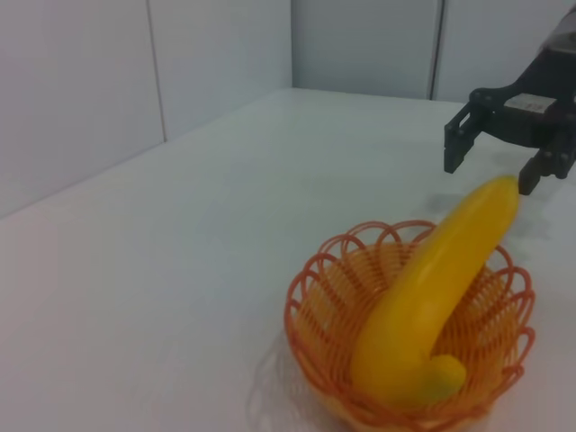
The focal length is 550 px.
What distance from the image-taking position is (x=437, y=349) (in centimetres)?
31.8

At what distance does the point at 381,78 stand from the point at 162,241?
0.592m

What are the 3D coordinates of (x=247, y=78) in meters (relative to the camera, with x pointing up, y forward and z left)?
(0.216, 0.845, 0.054)

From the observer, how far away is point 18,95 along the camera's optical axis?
0.496m

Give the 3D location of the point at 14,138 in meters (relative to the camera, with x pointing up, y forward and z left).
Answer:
(0.073, 0.503, 0.242)

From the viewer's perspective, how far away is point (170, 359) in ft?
1.080

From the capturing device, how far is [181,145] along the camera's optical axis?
2.274ft

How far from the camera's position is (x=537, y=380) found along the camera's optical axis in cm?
30.7

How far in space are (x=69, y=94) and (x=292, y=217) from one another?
0.256m

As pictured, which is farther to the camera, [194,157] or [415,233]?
[194,157]

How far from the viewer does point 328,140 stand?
69.9 centimetres

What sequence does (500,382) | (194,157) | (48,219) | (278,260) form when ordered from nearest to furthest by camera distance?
(500,382) < (278,260) < (48,219) < (194,157)

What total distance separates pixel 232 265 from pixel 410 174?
0.253 m

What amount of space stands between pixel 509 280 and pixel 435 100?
0.635 meters

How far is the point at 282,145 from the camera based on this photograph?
0.684 metres

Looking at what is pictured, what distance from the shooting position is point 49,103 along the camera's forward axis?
1.732 ft

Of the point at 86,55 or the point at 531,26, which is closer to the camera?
the point at 86,55

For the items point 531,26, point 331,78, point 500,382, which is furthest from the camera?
point 331,78

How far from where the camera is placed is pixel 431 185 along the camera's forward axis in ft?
1.830

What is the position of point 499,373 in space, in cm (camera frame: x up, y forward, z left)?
(-7.6, 27.1, -10.7)

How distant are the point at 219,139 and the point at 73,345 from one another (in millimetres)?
414

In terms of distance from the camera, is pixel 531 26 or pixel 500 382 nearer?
pixel 500 382

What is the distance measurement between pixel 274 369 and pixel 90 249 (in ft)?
0.702
